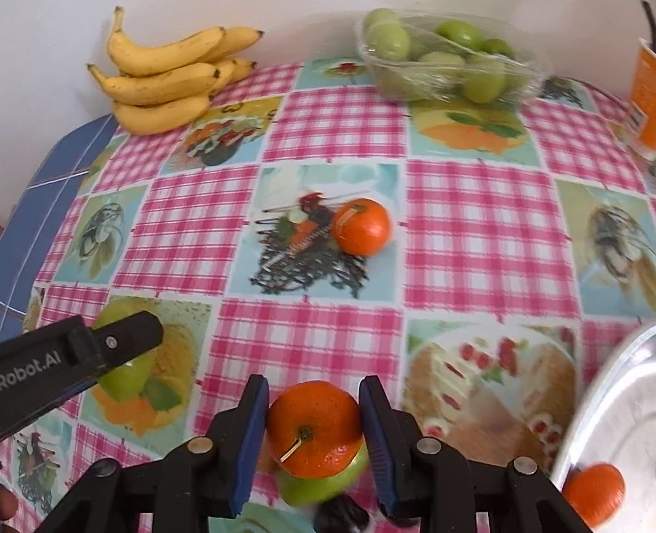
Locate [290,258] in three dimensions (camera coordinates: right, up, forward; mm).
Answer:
(-26, 6, 224)

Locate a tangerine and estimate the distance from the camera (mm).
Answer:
(315, 427), 99 mm

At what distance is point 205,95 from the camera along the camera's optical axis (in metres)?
0.323

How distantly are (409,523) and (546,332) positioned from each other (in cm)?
13.5

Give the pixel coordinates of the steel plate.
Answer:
(650,402)

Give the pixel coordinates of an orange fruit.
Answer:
(594, 491)

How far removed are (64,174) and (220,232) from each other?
0.395m

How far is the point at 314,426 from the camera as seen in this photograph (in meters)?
0.099

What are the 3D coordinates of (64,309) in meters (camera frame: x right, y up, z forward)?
(-0.266, -0.037, 0.250)

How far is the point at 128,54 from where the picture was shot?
282 millimetres

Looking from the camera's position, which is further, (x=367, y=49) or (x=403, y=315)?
(x=367, y=49)

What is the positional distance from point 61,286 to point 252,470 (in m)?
0.324

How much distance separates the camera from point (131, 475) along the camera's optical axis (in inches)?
2.40

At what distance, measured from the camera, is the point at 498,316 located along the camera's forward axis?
0.177 metres

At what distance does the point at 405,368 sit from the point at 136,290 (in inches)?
8.51

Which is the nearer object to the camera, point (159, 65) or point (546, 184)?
point (546, 184)

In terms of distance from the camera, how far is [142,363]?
0.135 meters

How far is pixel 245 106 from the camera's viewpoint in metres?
0.335

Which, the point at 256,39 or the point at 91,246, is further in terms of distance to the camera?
the point at 256,39

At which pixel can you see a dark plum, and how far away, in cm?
(341, 518), 12.4 cm

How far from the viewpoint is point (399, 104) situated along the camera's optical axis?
288mm
